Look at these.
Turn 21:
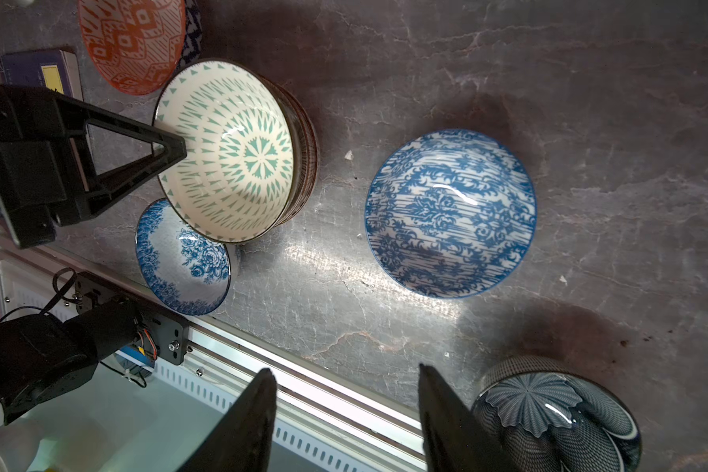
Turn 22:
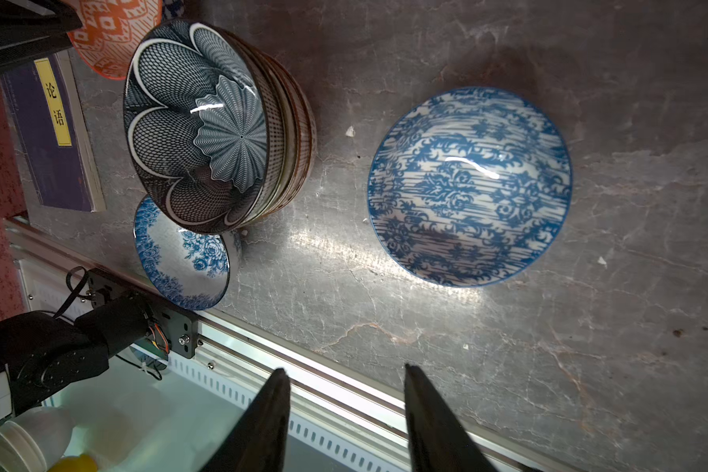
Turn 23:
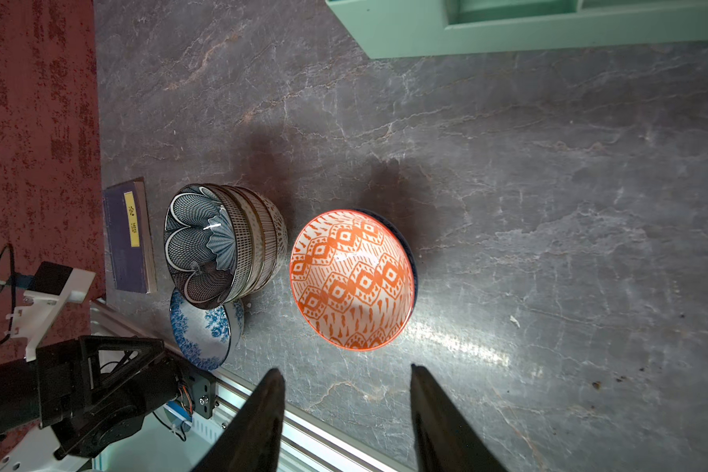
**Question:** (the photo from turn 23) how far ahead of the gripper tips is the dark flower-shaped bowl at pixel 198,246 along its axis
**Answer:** 200 mm

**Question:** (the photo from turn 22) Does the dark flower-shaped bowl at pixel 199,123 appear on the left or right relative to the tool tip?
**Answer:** left

